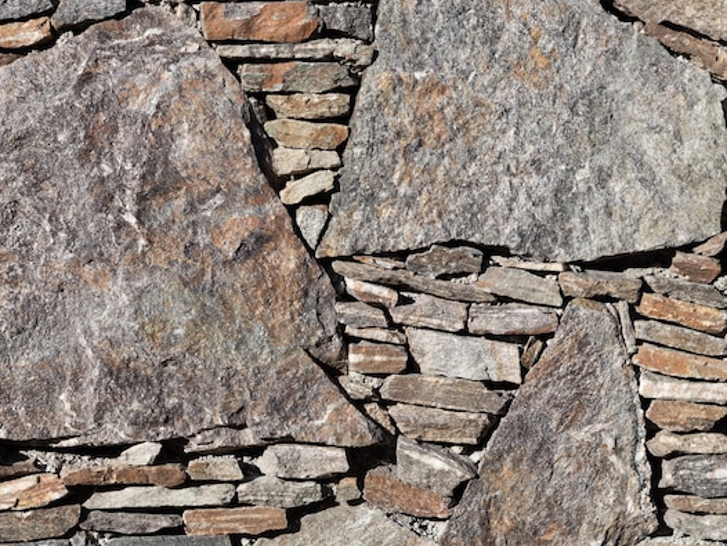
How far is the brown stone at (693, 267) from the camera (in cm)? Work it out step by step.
Opposite edges: (671, 262), (721, 272)
Actual size ≈ 14.6 cm
Size in pixels = √((721 - 671)² + (272 - 262)²) = 51 px
Focal length ≈ 1080 px
Distance = focal length × actual size / size in pixels = 1080 × 14.6 / 51 = 309.2 cm
